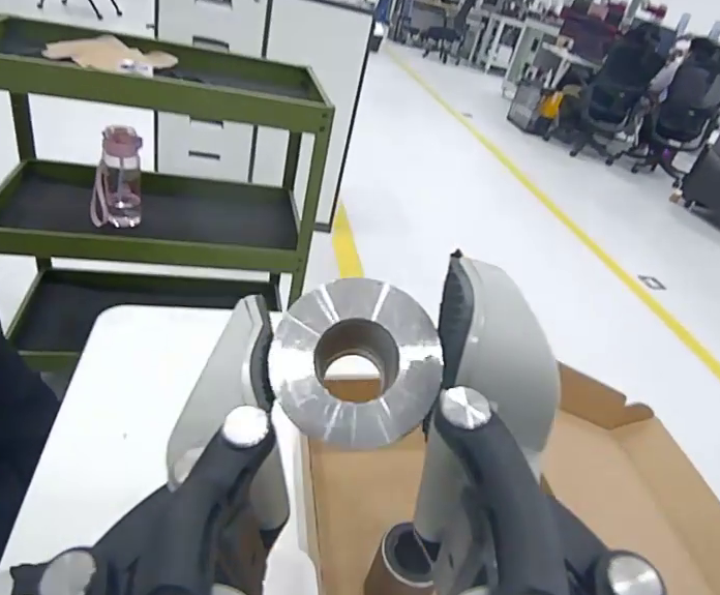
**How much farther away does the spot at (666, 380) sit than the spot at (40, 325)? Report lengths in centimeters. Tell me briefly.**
Roughly 47 cm.

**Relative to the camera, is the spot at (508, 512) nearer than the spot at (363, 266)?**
Yes.

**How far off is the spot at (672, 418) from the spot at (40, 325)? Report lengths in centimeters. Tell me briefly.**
Looks like 176 cm.

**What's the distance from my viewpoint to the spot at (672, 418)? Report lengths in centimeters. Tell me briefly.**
Close to 147 cm.

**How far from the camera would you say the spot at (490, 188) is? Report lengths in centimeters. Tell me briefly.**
That's 274 cm.

